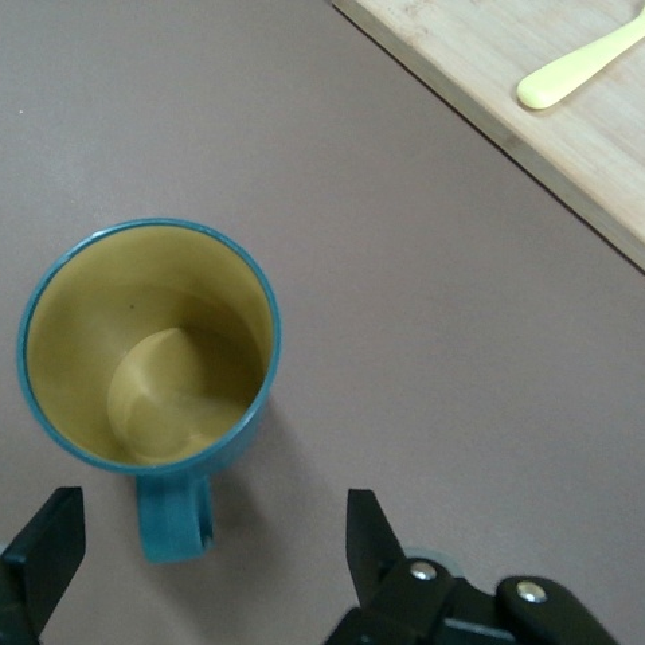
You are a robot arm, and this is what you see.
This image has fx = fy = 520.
1. With y measured upward from the image's bottom edge, which of the cup at <149, 343> or the teal handle at <176, 516> comes first when sorting by y descending? Answer in JSON.
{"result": "the cup"}
2. To centre the teal handle at <176, 516> in the photo, should the camera be panned left or right? Answer in JSON.
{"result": "left"}
3. To fix the centring error on the teal handle at <176, 516>, should the camera be rotated right or left? Answer in JSON.
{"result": "left"}
